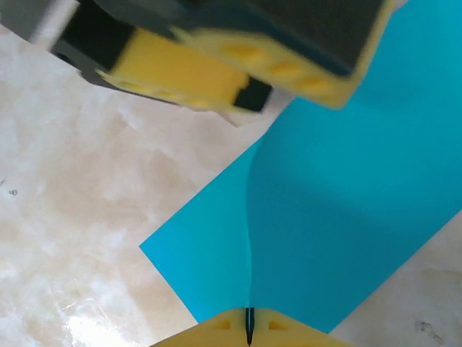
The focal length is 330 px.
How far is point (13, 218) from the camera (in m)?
0.185
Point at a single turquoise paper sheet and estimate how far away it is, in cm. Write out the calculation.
Pixel: (357, 207)
Endpoints: (285, 110), (416, 250)
Size in the image = sqrt((416 - 285)^2 + (250 - 110)^2) = 192 px
Actual size: about 9.7 cm
Distance from the camera = focal length * actual size / size in the image = 330 * 9.7 / 192 = 16.7 cm
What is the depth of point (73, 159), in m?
0.187
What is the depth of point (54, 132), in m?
0.192
